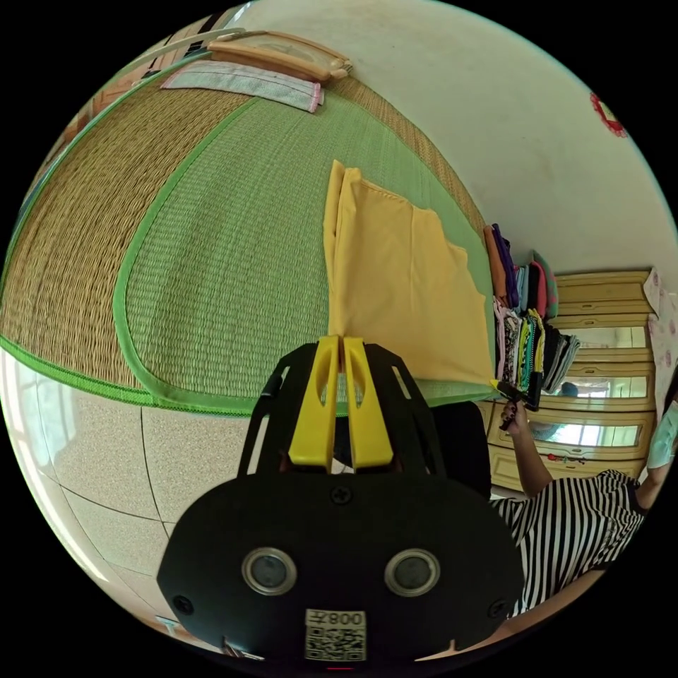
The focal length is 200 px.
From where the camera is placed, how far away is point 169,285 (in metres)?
0.186

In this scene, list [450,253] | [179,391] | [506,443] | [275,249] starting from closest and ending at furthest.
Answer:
[179,391] < [275,249] < [450,253] < [506,443]

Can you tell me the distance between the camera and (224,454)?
83.1 centimetres

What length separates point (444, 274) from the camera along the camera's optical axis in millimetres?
522

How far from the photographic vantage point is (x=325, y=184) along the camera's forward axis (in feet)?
1.102

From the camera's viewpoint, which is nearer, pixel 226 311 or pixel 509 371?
pixel 226 311

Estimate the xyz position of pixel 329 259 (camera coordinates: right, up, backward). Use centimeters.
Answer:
(-2.2, 14.6, -32.4)

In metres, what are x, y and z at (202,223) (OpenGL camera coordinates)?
(-0.198, 0.170, -0.207)

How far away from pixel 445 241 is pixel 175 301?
2.193 feet

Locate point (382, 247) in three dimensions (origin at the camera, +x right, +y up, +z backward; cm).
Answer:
(8.5, 20.4, -38.6)

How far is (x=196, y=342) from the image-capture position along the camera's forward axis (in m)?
0.214

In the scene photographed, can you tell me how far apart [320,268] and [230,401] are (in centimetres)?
25.7

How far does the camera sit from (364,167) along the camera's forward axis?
1.304 feet

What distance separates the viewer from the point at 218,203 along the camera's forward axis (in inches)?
8.60

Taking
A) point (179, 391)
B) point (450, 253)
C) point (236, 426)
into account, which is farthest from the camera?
point (236, 426)

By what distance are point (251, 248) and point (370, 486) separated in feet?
1.030

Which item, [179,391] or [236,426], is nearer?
[179,391]

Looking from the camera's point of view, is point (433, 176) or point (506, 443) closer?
point (433, 176)

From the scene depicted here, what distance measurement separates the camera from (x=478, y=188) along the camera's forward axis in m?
0.868

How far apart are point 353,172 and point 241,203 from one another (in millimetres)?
256

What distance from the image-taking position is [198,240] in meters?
0.207

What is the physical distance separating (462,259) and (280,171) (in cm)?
64.0

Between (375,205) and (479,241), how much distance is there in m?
0.976
